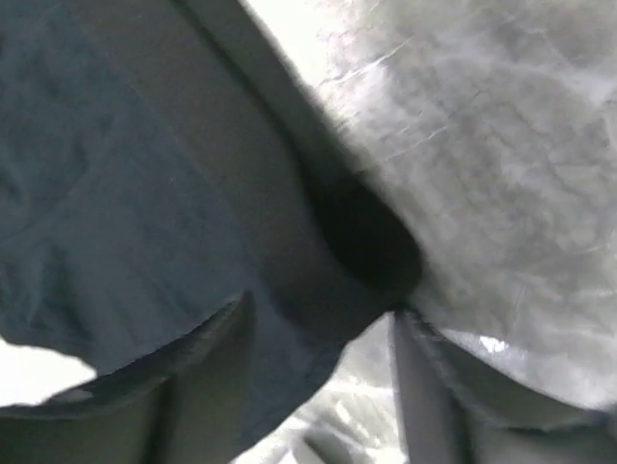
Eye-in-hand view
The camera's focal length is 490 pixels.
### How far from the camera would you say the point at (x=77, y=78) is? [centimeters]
Roughly 18.3 centimeters.

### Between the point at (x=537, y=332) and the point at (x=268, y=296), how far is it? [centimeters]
Estimated: 8.5 centimeters.

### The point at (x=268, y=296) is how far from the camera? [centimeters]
It's 16.8 centimeters away.

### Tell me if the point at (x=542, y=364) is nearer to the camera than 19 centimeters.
Yes.

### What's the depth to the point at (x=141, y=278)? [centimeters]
I'd estimate 21.1 centimeters.

